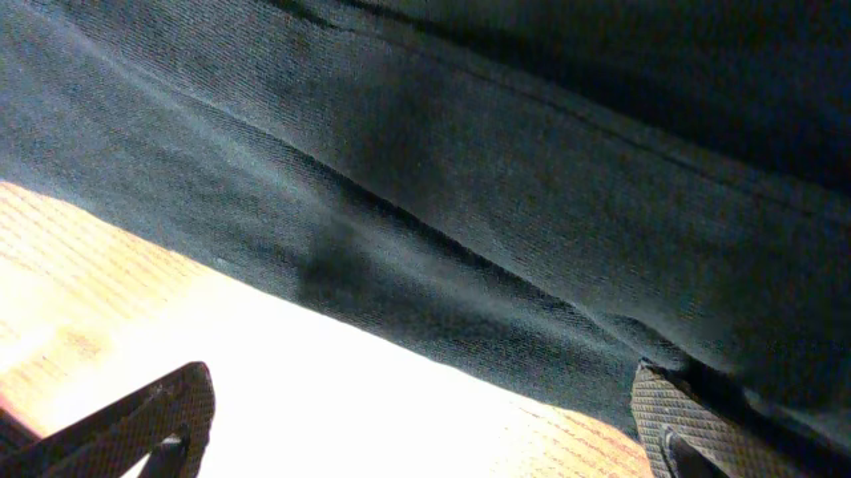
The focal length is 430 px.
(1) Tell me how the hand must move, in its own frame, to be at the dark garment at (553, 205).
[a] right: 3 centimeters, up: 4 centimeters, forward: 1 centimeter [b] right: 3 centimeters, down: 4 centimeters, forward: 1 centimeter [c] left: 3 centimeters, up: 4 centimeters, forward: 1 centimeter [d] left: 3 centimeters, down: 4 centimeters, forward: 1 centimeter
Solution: a
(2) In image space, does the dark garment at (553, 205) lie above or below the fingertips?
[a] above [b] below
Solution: a
